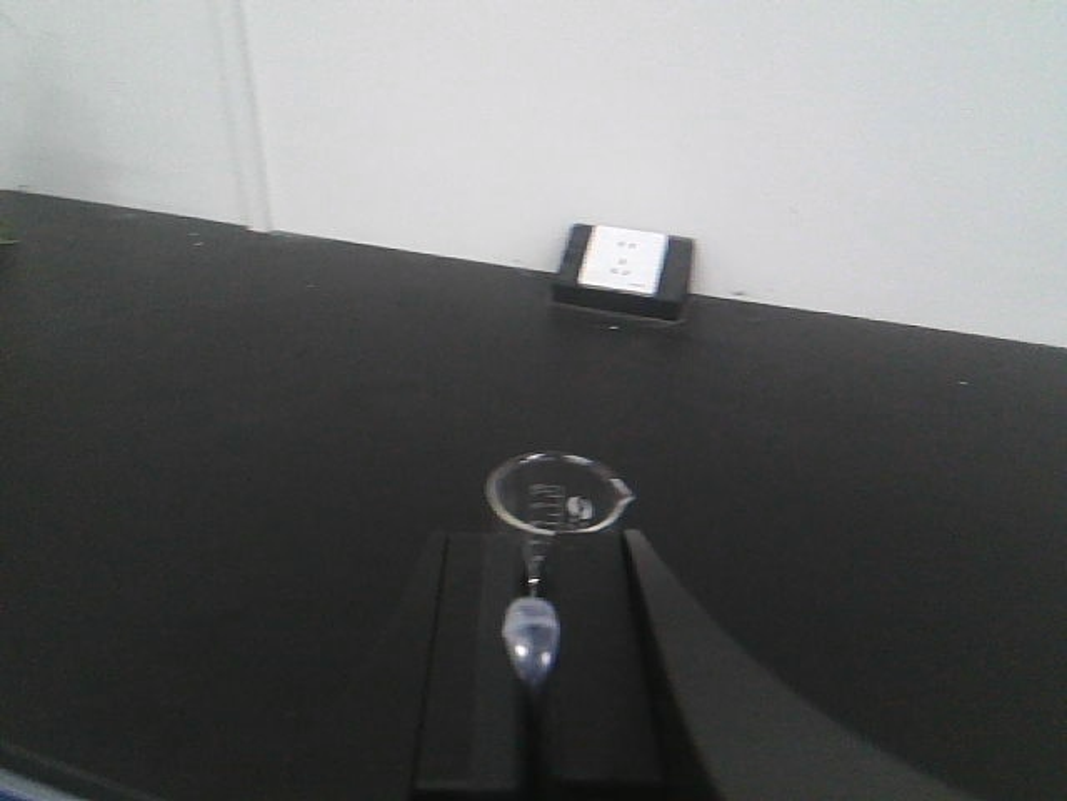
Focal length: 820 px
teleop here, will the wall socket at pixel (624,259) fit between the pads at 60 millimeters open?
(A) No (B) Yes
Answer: A
